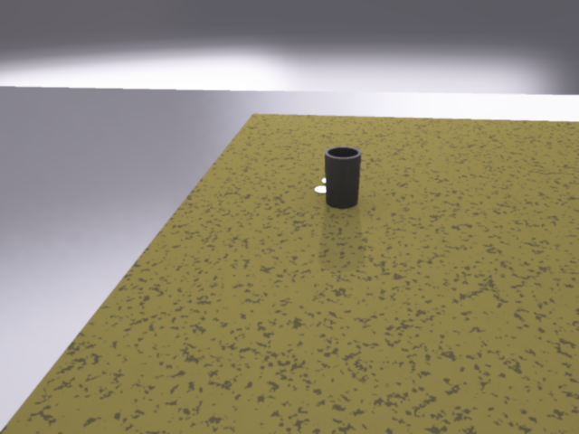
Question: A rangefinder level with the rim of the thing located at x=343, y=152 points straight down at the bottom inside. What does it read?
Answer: approximately 0.069 m

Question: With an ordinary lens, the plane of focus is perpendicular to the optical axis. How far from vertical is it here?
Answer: approximately 26°

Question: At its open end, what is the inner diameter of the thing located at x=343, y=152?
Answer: approximately 0.041 m

